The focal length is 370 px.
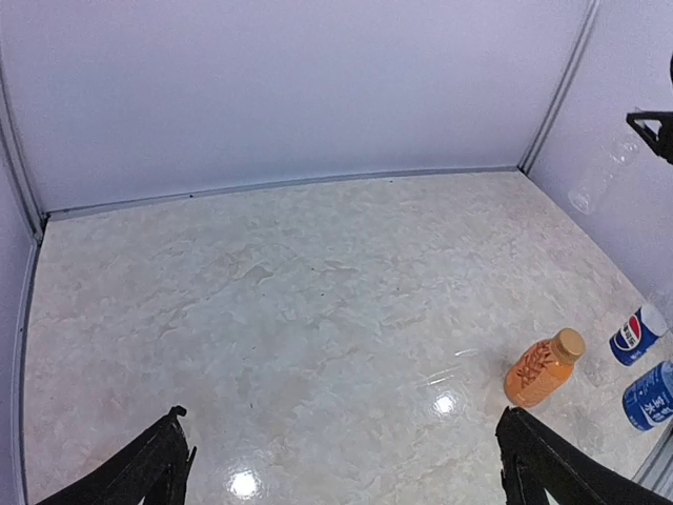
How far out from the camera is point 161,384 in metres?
0.36

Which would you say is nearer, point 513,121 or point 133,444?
point 133,444

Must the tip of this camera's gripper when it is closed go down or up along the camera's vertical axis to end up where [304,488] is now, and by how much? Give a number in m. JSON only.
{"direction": "down", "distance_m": 0.179}

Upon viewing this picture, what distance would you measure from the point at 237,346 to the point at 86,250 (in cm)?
28.1

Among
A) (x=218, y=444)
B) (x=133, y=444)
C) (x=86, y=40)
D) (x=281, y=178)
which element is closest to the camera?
(x=133, y=444)

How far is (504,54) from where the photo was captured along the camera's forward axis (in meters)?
0.68

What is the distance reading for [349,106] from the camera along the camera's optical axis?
2.090 feet

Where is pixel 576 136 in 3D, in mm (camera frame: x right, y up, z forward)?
(642, 314, 821)

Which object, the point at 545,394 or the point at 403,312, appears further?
the point at 403,312

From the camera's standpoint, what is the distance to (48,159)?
1.485ft

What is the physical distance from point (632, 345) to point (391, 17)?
0.63 m

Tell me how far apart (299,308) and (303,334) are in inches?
1.52

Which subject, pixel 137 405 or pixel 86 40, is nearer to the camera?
pixel 137 405

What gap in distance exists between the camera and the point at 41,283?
0.41m

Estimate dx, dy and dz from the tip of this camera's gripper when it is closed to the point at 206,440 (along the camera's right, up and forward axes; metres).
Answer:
(-0.134, -0.138, 0.233)

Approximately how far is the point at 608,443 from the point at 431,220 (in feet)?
1.60

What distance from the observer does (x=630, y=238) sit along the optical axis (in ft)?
2.36

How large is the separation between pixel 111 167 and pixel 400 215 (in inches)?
19.97

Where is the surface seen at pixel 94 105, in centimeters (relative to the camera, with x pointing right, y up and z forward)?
(-36.0, 21.8, 43.7)

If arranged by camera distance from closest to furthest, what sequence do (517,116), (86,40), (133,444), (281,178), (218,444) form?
1. (133,444)
2. (218,444)
3. (86,40)
4. (281,178)
5. (517,116)

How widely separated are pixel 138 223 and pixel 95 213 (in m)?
0.09

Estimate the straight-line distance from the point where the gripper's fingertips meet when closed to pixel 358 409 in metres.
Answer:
0.32

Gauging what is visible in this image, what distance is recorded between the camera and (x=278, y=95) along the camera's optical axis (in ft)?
1.86

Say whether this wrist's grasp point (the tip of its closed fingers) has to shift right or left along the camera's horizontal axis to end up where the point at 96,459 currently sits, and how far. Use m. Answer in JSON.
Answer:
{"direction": "left", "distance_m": 0.244}

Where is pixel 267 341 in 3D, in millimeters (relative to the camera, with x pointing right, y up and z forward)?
(-83, -105, 428)

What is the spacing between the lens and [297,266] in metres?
0.53

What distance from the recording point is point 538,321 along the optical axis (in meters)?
0.53
